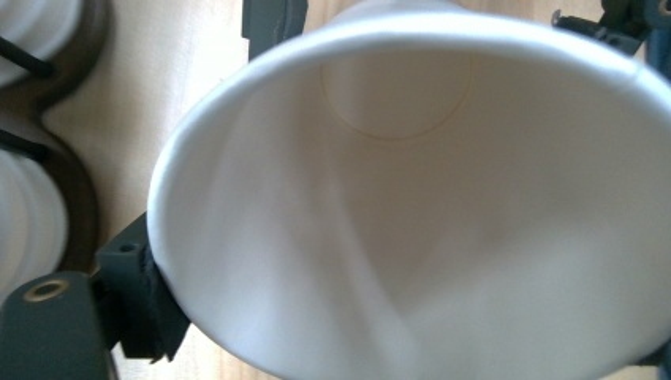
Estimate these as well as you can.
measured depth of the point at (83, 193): 6 inches.
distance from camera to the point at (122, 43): 7 inches.
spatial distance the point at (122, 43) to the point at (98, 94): 1 inch.
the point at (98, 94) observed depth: 6 inches.
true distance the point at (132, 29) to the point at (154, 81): 1 inch.
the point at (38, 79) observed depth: 6 inches.
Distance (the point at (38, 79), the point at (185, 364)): 6 inches.
